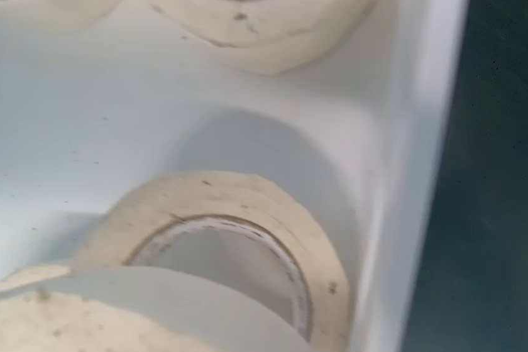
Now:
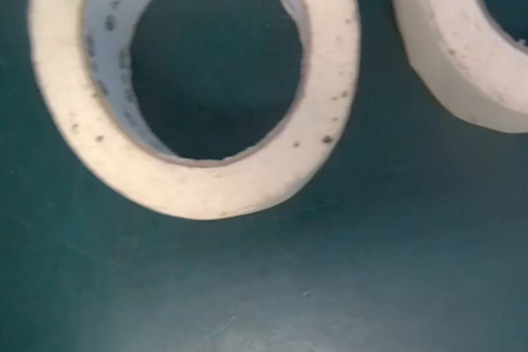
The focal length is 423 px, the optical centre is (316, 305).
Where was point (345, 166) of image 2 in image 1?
out of view
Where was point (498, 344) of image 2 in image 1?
out of view
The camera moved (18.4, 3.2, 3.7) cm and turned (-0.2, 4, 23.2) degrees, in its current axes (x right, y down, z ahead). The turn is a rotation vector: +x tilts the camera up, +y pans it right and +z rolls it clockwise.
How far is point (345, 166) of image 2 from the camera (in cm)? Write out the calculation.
Match in image 1: out of view, so can't triangulate
Estimated depth ≈ 19.5 cm
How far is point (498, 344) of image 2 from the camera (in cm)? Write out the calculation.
Match in image 1: out of view, so can't triangulate
Estimated depth ≈ 21.0 cm
